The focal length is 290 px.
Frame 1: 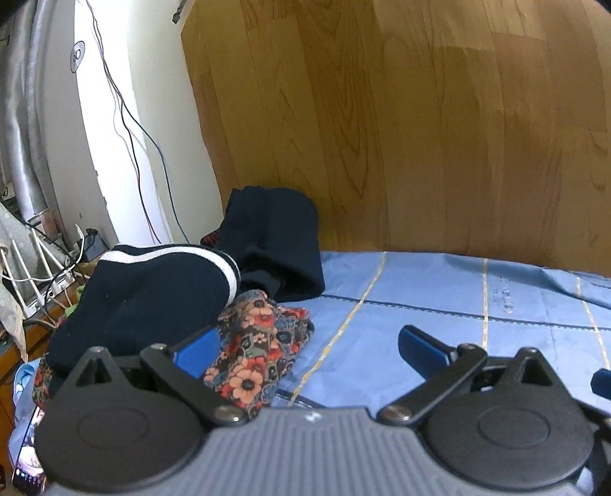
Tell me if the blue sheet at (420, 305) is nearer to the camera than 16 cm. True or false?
False.

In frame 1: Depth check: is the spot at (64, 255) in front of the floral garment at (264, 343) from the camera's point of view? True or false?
False.

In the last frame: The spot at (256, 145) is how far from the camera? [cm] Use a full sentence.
The photo places the spot at (256, 145) at a depth of 47.0 cm.

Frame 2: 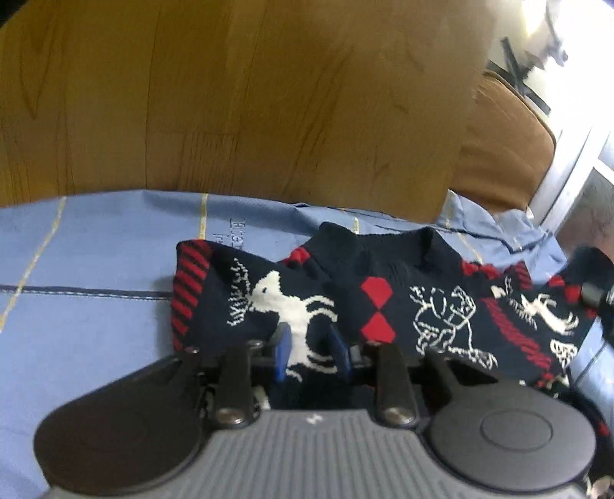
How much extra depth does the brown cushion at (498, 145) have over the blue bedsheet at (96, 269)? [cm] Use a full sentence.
The brown cushion at (498, 145) is farther from the camera than the blue bedsheet at (96, 269) by 18.2 cm.

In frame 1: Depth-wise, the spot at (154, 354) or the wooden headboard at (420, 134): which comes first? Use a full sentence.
The nearer to the camera, of the spot at (154, 354) and the wooden headboard at (420, 134), is the spot at (154, 354).

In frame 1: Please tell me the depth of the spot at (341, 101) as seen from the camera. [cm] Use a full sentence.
Looking through the camera, the spot at (341, 101) is about 37.4 cm away.

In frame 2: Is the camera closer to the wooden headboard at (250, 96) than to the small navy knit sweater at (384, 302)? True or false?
False.

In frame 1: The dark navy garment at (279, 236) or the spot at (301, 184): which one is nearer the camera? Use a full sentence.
When the dark navy garment at (279, 236) and the spot at (301, 184) are compared by distance to the camera, the closer is the dark navy garment at (279, 236).

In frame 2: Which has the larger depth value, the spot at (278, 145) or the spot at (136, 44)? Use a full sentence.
Out of the spot at (278, 145) and the spot at (136, 44), the one further from the camera is the spot at (278, 145).

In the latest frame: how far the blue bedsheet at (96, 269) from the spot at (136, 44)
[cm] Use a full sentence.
The straight-line distance between the blue bedsheet at (96, 269) and the spot at (136, 44) is 18.9 cm.

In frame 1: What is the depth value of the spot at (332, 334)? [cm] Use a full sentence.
Measured from the camera, the spot at (332, 334) is 32.0 cm away.

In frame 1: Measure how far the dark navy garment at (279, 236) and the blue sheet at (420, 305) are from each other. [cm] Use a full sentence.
The Euclidean distance from the dark navy garment at (279, 236) to the blue sheet at (420, 305) measures 20.8 cm.

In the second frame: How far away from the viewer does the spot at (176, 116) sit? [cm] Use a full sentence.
The distance from the camera to the spot at (176, 116) comes out to 22.1 cm.

